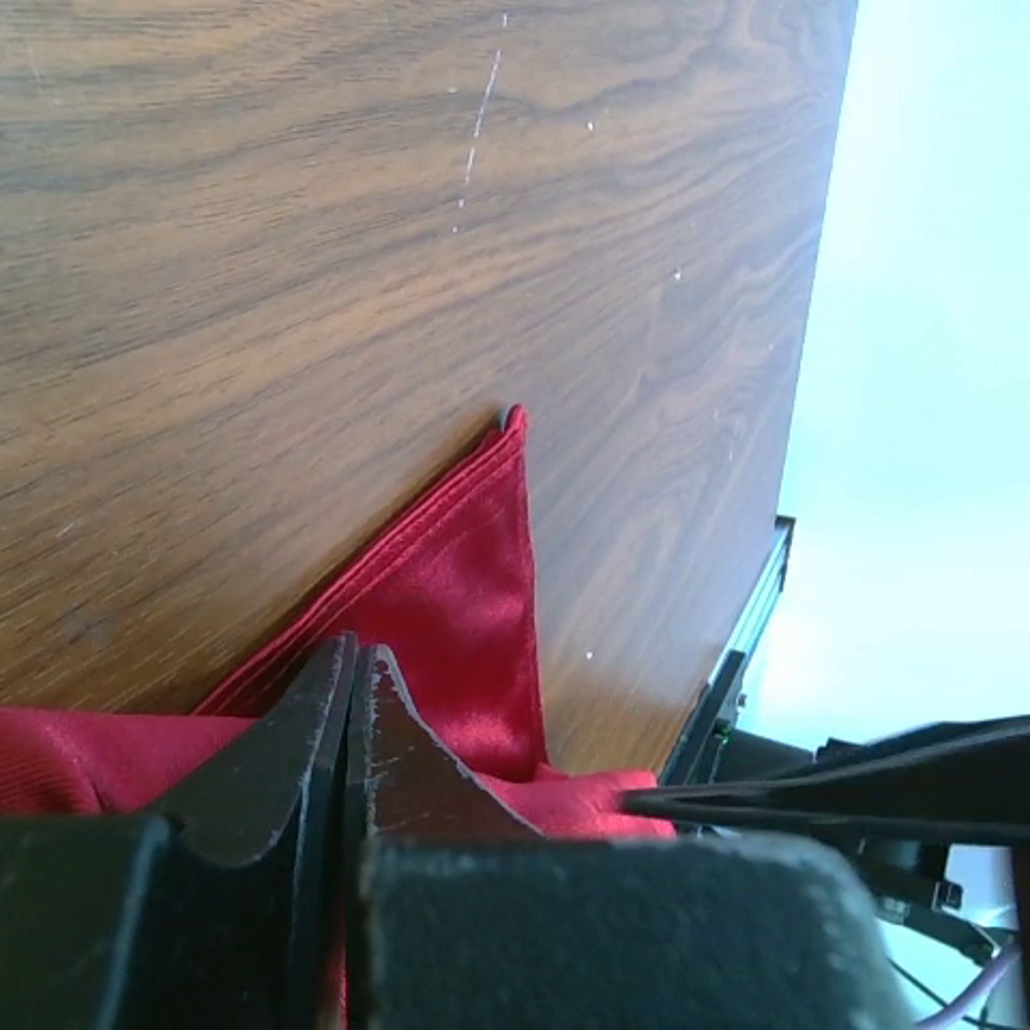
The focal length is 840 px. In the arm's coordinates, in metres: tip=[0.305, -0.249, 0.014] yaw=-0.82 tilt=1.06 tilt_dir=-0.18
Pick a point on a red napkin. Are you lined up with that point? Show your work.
Red napkin: at (443, 589)
Where the gripper would land, going straight down: (319, 648)
Gap right in the picture ≈ 0.043 m
Gap up in the picture ≈ -0.002 m
Picture right, in the arm's axes = (cos(yaw), sin(yaw)) = (cos(-0.82), sin(-0.82)) = (0.682, -0.731)
Picture up, in the arm's axes = (-sin(yaw), cos(yaw)) = (0.731, 0.682)
Move = gap right × picture right + gap up × picture up = 0.043 × (0.682, -0.731) + (-0.002) × (0.731, 0.682) = (0.028, -0.033) m
Target = tip + move = (0.305, -0.249) + (0.028, -0.033) = (0.333, -0.282) m
Distance to move = √(0.028² + (-0.033)²) = 0.043 m
Lined up (within 0.02 m)? 0.043 ≥ 0.02, so no
